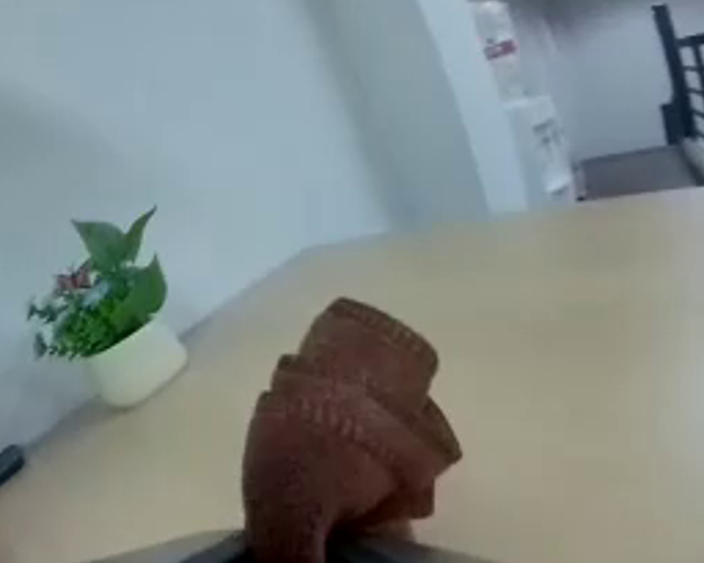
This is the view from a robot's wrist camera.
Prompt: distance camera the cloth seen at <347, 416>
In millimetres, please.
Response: 96 mm

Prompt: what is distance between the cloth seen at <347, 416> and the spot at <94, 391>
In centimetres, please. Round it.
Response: 57 cm

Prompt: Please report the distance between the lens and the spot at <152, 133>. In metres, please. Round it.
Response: 0.65 m

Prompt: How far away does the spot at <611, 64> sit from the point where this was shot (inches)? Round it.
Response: 158 in

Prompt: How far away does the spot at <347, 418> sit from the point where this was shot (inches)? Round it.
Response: 4 in

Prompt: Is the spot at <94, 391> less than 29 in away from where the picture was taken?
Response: yes

